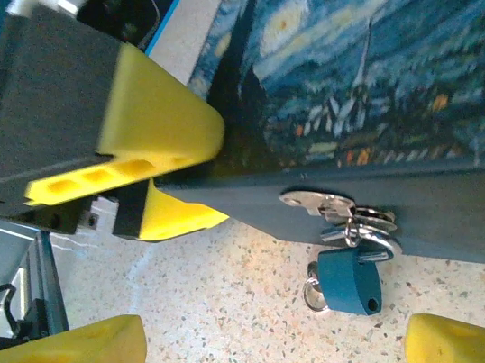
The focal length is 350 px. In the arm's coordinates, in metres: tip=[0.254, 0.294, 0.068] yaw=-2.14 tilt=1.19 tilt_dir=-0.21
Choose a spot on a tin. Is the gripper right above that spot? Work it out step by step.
Tin: at (385, 72)
Going straight down, the gripper lands at: (379, 361)
Error right in the picture ~ 0.051 m
Error up in the picture ~ 0.043 m
Picture right, in the arm's axes = (cos(yaw), sin(yaw)) = (cos(-2.14), sin(-2.14)) = (-0.539, -0.842)
Picture up, in the arm's axes = (-sin(yaw), cos(yaw)) = (0.842, -0.539)
Move = error right * picture right + error up * picture up = 0.051 * (-0.539, -0.842) + 0.043 * (0.842, -0.539) = (0.009, -0.066) m
Target = tip + move = (0.254, 0.294) + (0.009, -0.066) = (0.263, 0.228) m
Distance to move = sqrt(0.009**2 + (-0.066)**2) = 0.067 m
Lined up (within 0.02 m)? 0.067 >= 0.02, so no
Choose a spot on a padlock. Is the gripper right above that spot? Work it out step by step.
Padlock: at (349, 282)
Going straight down, the gripper lands at: (379, 361)
Error right in the picture ~ 0.004 m
Error up in the picture ~ 0.023 m
Picture right, in the arm's axes = (cos(yaw), sin(yaw)) = (cos(-2.14), sin(-2.14)) = (-0.539, -0.842)
Picture up, in the arm's axes = (-sin(yaw), cos(yaw)) = (0.842, -0.539)
Move = error right * picture right + error up * picture up = 0.004 * (-0.539, -0.842) + 0.023 * (0.842, -0.539) = (0.017, -0.016) m
Target = tip + move = (0.254, 0.294) + (0.017, -0.016) = (0.271, 0.278) m
Distance to move = sqrt(0.017**2 + (-0.016)**2) = 0.023 m
Lined up (within 0.02 m)? 0.023 >= 0.02, so no
